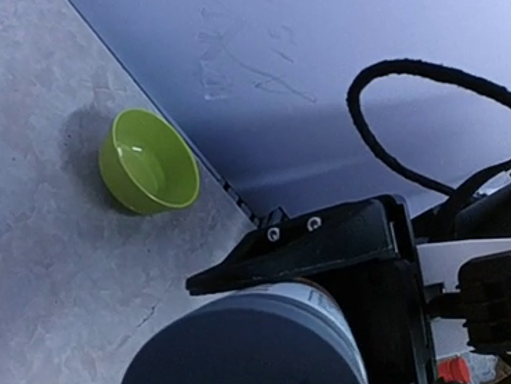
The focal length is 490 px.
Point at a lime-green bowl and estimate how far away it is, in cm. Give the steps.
Position in the image: (149, 159)
Edge pixels: (110, 130), (186, 206)
Apparent size = sqrt((186 - 110)^2 + (206 - 130)^2) = 107 px
Actual size: about 10.6 cm
Depth = focal length * actual size / apparent size = 490 * 10.6 / 107 = 48.5 cm
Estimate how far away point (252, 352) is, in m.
0.085
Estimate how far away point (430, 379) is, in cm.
18.1
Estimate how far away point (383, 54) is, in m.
0.603
